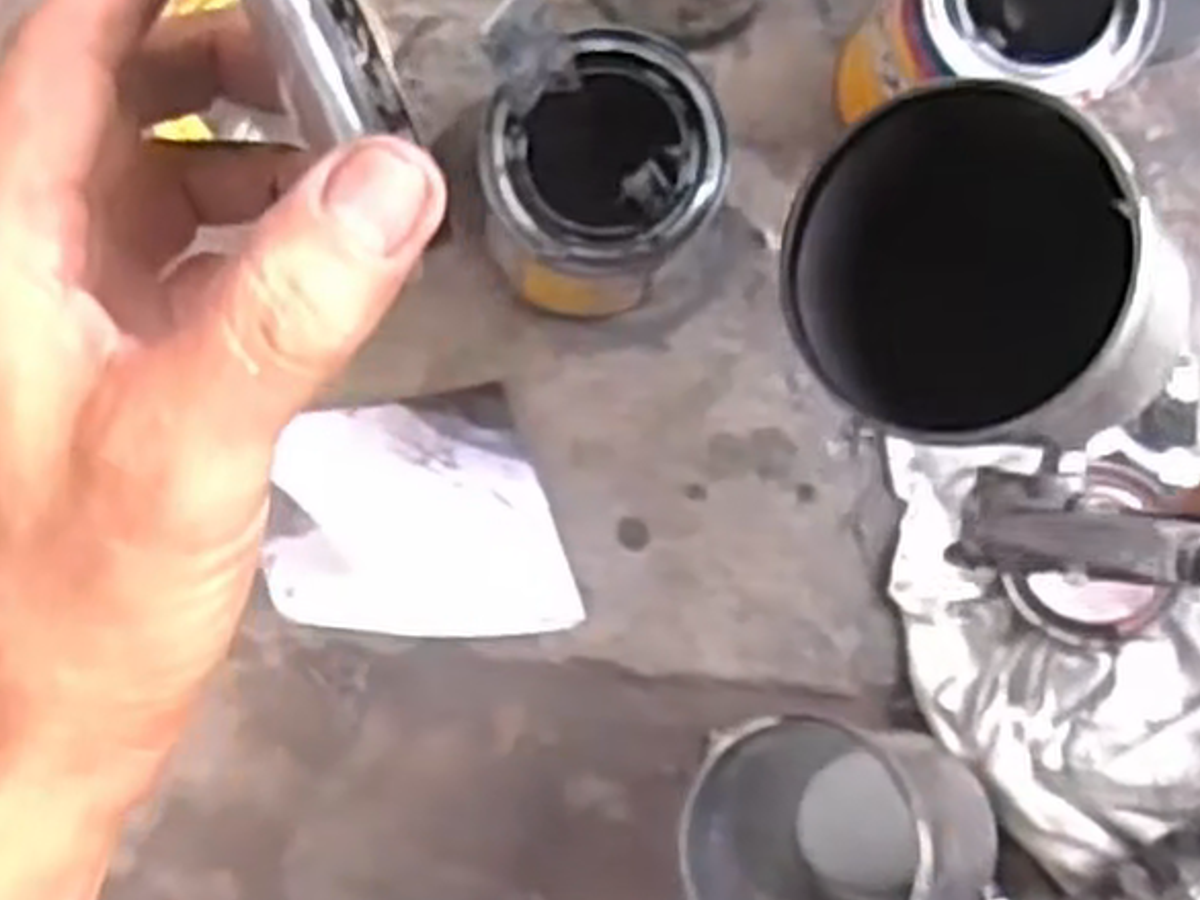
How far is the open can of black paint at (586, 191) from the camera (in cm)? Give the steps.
Edge pixels: (601, 26), (601, 321)
Physical size ≈ 10.0 cm
Apparent size = 321 - 26 = 295 px
Focal length ≈ 1570 px
Distance from the camera = focal length × physical size / apparent size = 1570 × 10.0 / 295 = 53.2 cm
